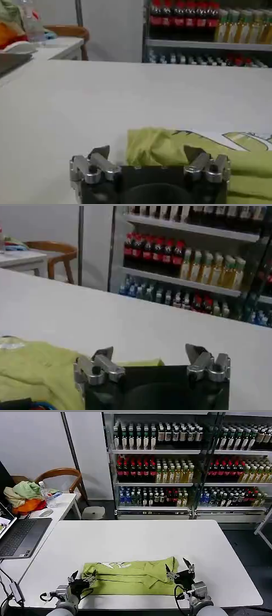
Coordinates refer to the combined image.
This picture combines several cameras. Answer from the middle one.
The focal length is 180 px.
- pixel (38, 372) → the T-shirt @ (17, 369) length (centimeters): 3.3
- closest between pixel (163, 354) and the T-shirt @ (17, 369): T-shirt @ (17, 369)
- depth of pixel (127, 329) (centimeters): 45.6
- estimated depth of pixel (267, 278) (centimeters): 114.6
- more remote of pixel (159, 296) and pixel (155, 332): pixel (159, 296)
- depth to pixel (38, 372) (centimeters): 29.8
